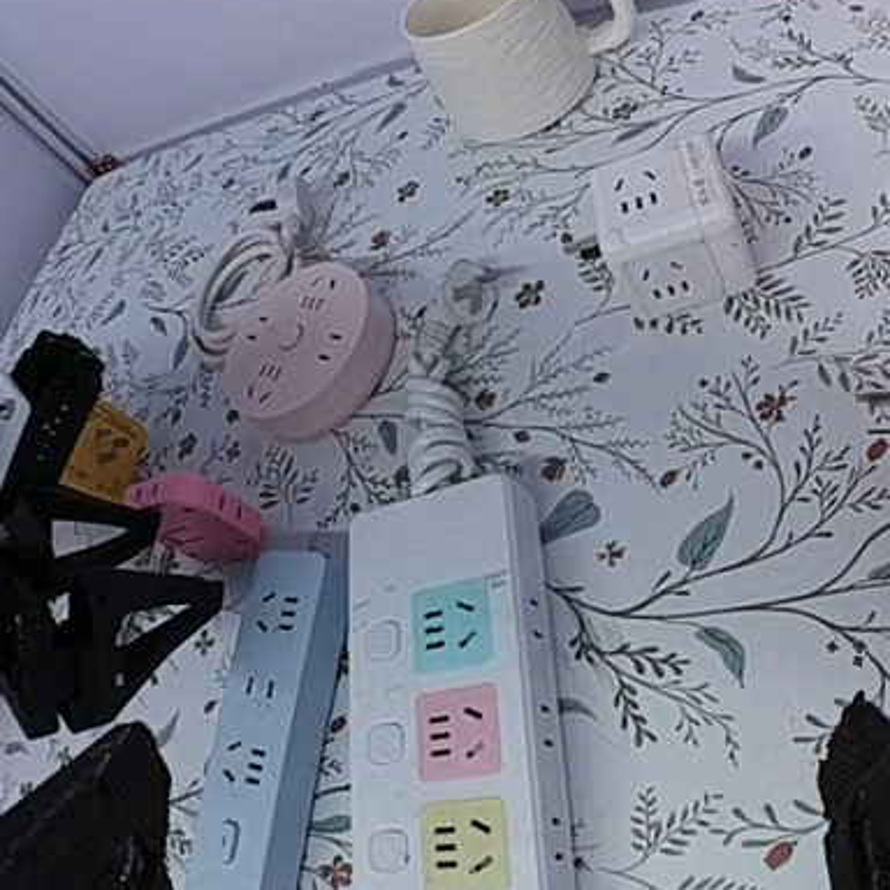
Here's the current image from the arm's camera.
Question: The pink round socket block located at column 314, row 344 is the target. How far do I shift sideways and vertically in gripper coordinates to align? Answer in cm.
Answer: 9.1 cm to the left / 7.6 cm down

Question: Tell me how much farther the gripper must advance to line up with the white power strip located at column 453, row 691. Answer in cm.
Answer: roughly 13.4 cm

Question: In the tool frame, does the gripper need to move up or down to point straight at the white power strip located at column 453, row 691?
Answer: down

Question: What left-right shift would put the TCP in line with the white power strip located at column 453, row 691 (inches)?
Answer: 0.5 in to the left

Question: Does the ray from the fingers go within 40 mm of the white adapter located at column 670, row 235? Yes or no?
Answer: no

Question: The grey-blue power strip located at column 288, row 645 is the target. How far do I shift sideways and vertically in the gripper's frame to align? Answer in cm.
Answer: 8.6 cm to the left / 15.7 cm down

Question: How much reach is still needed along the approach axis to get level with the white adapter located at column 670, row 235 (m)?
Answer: roughly 0.237 m

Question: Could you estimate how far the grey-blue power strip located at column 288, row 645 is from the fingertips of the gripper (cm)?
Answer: roughly 25.2 cm

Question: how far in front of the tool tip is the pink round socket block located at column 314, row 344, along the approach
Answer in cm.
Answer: roughly 31.7 cm

